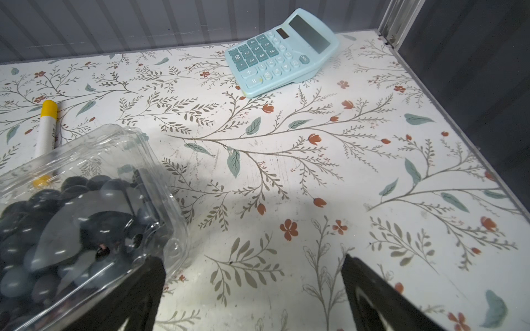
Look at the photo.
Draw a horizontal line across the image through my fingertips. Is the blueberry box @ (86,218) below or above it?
above
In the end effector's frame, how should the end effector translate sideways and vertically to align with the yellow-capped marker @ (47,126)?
left by 273mm, up by 20mm
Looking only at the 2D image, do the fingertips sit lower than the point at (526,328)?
no
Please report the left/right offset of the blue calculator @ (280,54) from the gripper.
right by 33mm
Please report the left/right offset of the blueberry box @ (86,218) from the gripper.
left by 105mm
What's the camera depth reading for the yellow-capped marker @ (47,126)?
240mm
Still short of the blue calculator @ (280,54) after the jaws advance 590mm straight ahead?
no
